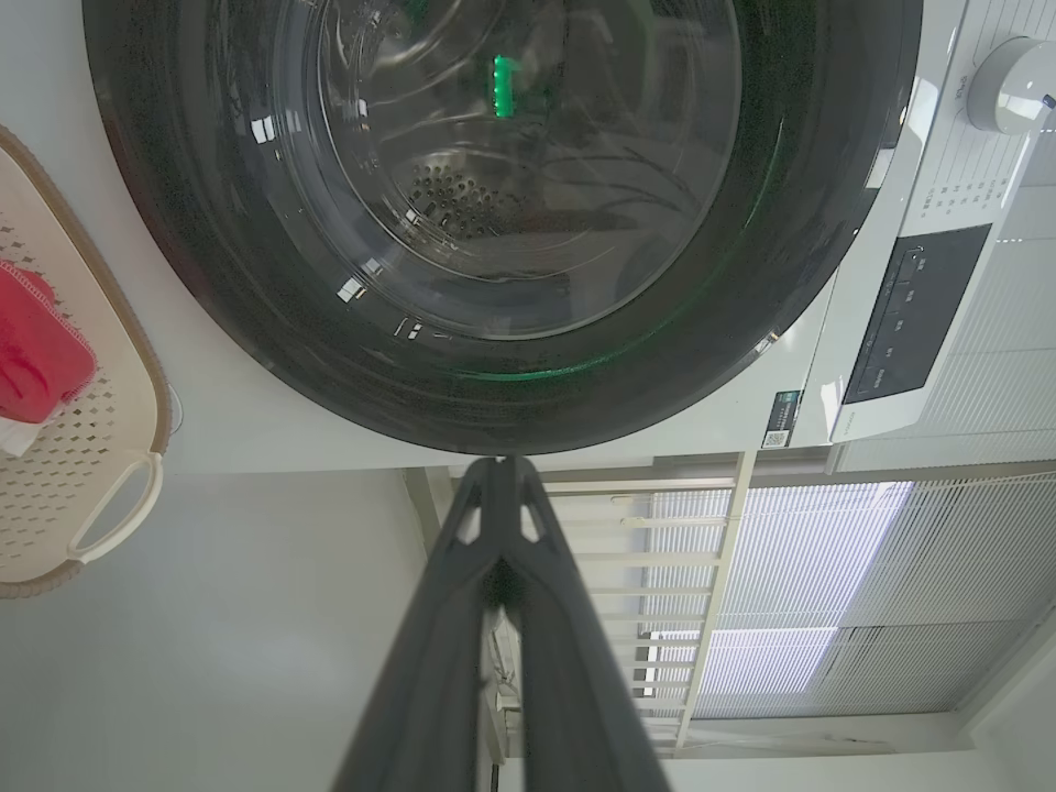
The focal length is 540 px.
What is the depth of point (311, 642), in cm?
97.2
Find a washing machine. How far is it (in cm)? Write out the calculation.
Pixel: (580, 232)
Edges: (152, 234), (993, 234)
Apparent size = 993 - 152 = 841 px
Real size ≈ 58.5 cm
Distance = focal length × real size / apparent size = 540 × 58.5 / 841 = 37.6 cm
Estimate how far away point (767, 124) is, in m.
0.309
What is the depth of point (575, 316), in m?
0.399
